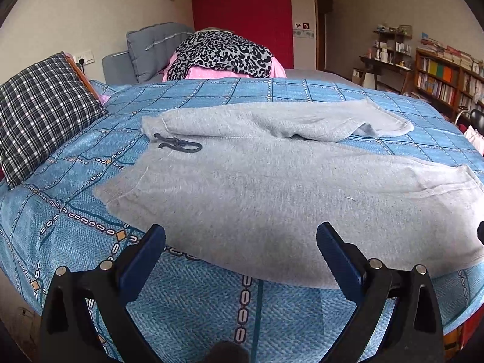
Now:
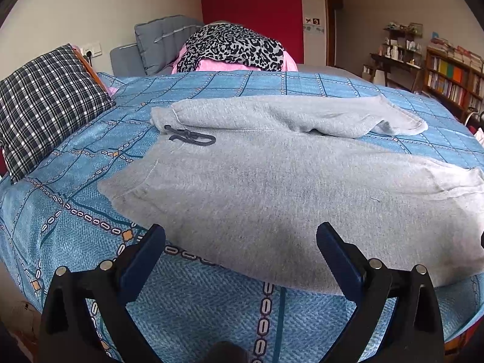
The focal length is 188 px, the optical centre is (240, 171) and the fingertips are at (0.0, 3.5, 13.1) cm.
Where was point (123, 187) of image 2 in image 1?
[116, 192]
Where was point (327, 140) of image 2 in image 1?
[308, 144]
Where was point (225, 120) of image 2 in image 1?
[210, 128]
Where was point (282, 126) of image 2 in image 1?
[265, 132]
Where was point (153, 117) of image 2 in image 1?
[144, 126]
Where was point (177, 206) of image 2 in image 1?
[165, 208]
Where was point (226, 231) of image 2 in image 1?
[208, 230]
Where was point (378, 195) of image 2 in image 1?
[354, 195]
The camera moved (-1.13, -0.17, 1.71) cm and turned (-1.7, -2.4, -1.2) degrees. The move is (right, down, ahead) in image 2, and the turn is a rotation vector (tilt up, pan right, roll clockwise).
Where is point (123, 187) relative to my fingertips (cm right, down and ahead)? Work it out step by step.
In image 1: (116, 192)
Lens distortion: too large to triangulate
Estimated depth ~ 18.5 cm
Right of the camera ~ -13.5 cm
Down from the camera ~ 1.9 cm
Offset = (right, down, depth) - fingertips = (-13.5, 1.9, 18.5) - (0.0, 3.5, 13.1) = (-13.5, -1.6, 5.4) cm
Would closing now pinch that exact spot? no
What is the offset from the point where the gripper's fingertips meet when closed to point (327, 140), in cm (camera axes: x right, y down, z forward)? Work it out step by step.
In image 1: (308, 144)
Lens distortion: small
Without the rotation = (308, 144) rotated by (1.7, 2.4, 1.2) degrees = (318, 139)
Shift in x = 318 - 327 = -9 px, too small to triangulate
Estimated depth ~ 26.8 cm
Right of the camera ~ 13.4 cm
Down from the camera ~ -4.7 cm
Offset = (right, down, depth) - fingertips = (13.4, -4.7, 26.8) - (0.0, 3.5, 13.1) = (13.4, -8.2, 13.7) cm
Would closing now pinch that exact spot? no
